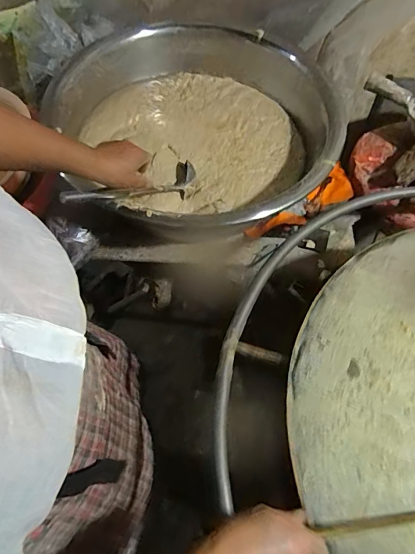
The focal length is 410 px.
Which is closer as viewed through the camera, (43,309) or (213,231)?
(43,309)

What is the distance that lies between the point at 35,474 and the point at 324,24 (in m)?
1.044

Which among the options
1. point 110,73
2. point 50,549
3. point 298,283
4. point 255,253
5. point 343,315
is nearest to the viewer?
point 50,549

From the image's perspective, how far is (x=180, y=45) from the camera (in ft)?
3.342

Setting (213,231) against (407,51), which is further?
(407,51)

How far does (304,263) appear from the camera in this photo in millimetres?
842

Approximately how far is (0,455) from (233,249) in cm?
68.4

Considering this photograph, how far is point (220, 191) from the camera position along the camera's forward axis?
2.818ft

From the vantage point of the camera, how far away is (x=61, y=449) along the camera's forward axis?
26.1 cm

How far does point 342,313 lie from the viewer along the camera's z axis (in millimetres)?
573

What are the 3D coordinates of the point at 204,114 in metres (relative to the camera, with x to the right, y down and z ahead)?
(-0.006, -0.384, 0.964)

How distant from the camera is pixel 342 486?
1.524 ft

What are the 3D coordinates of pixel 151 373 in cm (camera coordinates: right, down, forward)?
(-19.3, 33.3, 140.3)

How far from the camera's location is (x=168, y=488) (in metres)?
1.169

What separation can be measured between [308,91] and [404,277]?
53.4cm

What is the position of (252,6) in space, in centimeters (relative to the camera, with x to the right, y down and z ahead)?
(10.7, -64.0, 96.5)

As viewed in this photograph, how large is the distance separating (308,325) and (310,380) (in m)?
0.078

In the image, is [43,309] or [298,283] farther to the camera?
[298,283]

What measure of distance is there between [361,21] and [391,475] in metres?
0.905

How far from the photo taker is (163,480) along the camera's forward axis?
118.4 centimetres

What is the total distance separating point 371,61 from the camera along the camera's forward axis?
1.064 metres

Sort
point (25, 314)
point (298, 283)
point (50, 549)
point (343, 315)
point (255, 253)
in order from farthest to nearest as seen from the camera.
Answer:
point (298, 283)
point (255, 253)
point (343, 315)
point (50, 549)
point (25, 314)

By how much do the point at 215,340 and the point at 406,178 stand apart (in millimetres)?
798
